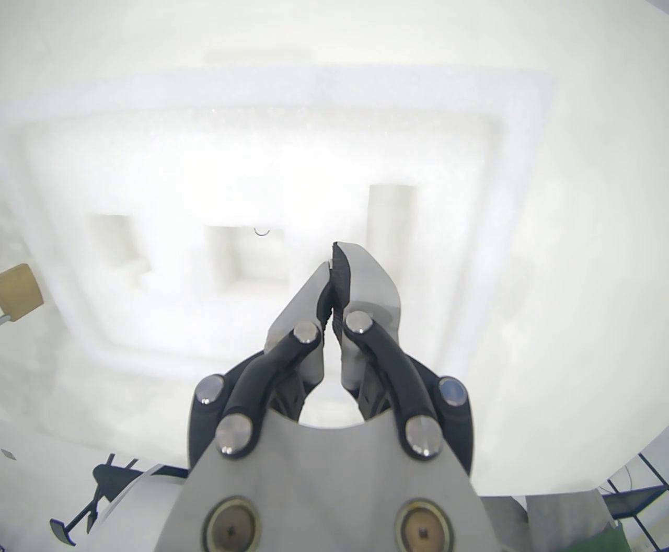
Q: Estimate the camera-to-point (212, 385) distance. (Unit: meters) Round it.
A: 0.07 meters
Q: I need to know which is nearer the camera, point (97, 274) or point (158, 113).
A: point (158, 113)
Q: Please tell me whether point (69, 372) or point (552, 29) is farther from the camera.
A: point (69, 372)
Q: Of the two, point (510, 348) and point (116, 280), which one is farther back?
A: point (510, 348)
